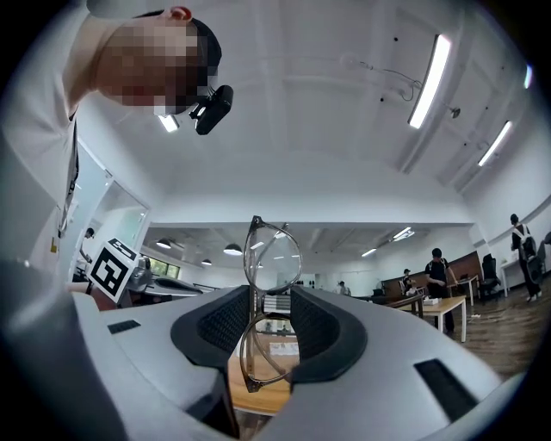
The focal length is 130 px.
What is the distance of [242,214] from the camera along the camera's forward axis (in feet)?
6.562

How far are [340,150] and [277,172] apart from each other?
1428 mm

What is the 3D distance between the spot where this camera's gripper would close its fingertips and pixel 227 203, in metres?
2.195

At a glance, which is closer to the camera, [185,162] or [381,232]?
[185,162]

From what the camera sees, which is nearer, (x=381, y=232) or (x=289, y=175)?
(x=289, y=175)

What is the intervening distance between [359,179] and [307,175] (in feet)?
3.339

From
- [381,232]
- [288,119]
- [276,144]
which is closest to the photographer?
[288,119]

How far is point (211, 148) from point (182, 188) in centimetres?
107.0

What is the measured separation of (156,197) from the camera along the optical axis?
220.6 centimetres

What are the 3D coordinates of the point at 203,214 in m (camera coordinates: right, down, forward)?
(-1.201, -0.121, 2.083)

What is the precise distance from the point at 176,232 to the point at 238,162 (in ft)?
16.126

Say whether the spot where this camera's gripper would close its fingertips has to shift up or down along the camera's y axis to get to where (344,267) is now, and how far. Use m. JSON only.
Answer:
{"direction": "down", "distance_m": 2.580}

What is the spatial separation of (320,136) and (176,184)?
3283 mm

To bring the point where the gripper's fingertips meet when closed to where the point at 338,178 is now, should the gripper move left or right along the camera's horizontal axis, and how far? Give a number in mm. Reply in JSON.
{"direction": "right", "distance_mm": 1207}

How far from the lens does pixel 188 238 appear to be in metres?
5.844

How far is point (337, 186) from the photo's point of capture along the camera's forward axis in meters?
2.130

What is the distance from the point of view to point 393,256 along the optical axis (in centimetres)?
544.8

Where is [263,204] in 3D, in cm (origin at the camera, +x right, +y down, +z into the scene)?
(-17.1, -26.1, 204.9)

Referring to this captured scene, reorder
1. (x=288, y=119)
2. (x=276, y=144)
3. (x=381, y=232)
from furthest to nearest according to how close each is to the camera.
1. (x=381, y=232)
2. (x=276, y=144)
3. (x=288, y=119)

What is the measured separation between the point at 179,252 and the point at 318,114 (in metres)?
6.930

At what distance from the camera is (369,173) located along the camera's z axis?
7.350 ft

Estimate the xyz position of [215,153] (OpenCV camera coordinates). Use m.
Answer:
(-1.315, -1.525, 2.631)

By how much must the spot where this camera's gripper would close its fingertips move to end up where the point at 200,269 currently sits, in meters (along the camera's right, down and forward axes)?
(-4.590, 2.950, 7.181)

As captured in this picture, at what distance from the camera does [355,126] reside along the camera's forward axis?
1863 mm

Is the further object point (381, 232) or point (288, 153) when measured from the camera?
point (381, 232)

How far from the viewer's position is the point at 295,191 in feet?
6.983

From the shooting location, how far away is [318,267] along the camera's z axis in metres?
6.921
